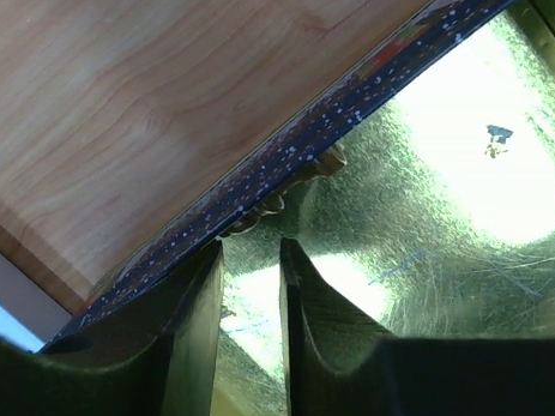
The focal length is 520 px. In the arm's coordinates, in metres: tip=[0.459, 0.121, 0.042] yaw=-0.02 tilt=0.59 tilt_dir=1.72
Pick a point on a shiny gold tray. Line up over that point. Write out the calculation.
Shiny gold tray: at (542, 208)
Spot straight below the gripper: (256, 238)
Gap right in the image: about 0.086 m
Gap up in the image: about 0.013 m
Image right, in the arm's axes = (cos(yaw), sin(yaw)) = (cos(-0.02), sin(-0.02)) = (1.000, -0.020)
Image up, in the arm's axes = (-sin(yaw), cos(yaw)) = (0.020, 1.000)
Move = gap right * image right + gap up * image up = 0.086 * (1.000, -0.020) + 0.013 * (0.020, 1.000) = (0.086, 0.011) m
New position = tip + move = (0.459, 0.121) + (0.086, 0.011) = (0.545, 0.132) m
Distance to move = sqrt(0.086^2 + 0.011^2) = 0.087 m
Lined up already (within 0.02 m)? 0.087 >= 0.02, so no
